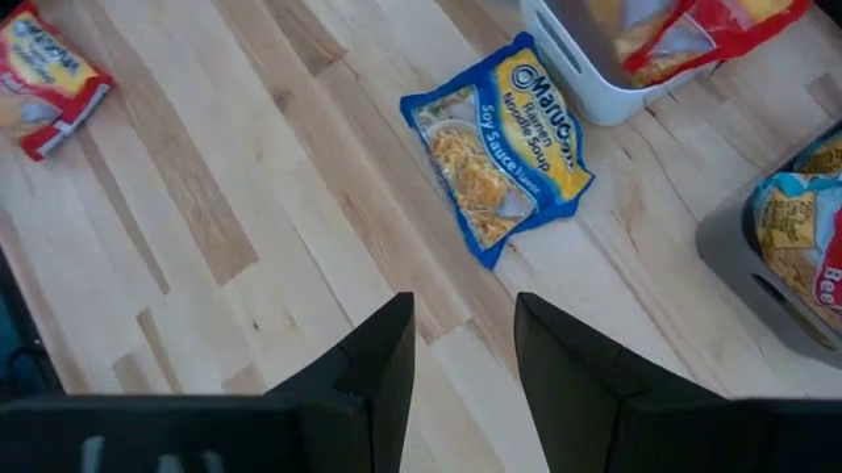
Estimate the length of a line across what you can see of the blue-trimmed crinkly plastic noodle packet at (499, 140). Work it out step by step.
Real size ~ 13.8 cm
Opposite edges: (462, 73), (544, 223)
Apparent size = sqrt((544 - 462)**2 + (223 - 73)**2) = 171 px
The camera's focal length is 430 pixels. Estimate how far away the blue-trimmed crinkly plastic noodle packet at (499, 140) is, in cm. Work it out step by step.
Distance = focal length * real size / apparent size = 430 * 13.8 / 171 = 34.7 cm
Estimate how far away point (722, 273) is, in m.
0.306
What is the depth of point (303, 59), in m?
0.401
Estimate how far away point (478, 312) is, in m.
0.346
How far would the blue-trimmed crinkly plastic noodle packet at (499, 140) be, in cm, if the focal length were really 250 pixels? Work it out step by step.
Distance = focal length * real size / apparent size = 250 * 13.8 / 171 = 20.2 cm
